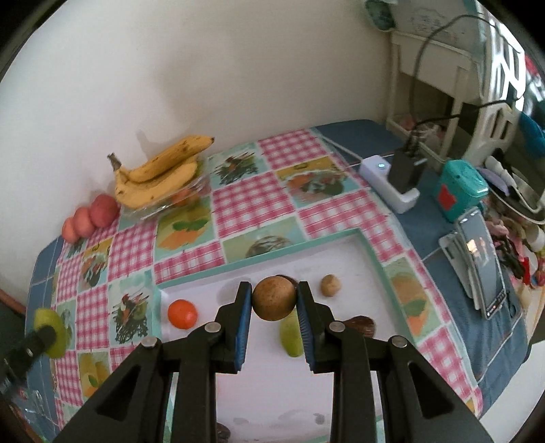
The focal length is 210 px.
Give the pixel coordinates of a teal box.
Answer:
(458, 191)

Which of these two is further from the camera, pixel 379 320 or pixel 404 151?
pixel 404 151

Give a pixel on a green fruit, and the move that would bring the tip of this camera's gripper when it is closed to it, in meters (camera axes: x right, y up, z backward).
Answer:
(291,336), offset (0.019, -0.064, -0.060)

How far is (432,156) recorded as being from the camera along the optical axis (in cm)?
35.5

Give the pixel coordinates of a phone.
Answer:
(484, 266)

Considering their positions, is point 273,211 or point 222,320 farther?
point 273,211

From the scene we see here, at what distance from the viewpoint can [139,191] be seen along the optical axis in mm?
313

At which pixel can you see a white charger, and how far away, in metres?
[388, 186], 0.289 metres

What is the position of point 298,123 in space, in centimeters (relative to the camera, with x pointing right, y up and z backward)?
(6.4, 26.6, -44.9)

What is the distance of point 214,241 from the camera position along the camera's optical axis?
1.003 feet

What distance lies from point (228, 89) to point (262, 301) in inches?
16.59

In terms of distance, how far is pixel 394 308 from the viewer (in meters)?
0.20

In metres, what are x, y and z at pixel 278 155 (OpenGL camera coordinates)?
(0.014, 0.161, -0.410)

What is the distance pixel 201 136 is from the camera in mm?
324

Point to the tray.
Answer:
[360,264]

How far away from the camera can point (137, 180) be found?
1.069 ft

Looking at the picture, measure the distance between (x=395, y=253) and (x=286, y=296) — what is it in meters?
0.22

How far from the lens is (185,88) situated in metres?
0.32

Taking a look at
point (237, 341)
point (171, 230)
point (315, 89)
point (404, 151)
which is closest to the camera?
point (237, 341)

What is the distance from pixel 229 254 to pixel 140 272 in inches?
6.45

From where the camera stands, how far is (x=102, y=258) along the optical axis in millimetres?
329

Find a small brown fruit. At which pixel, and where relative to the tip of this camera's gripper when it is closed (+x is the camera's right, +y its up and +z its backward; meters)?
[330,285], offset (0.066, -0.021, -0.097)

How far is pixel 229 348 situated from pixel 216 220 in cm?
27.9
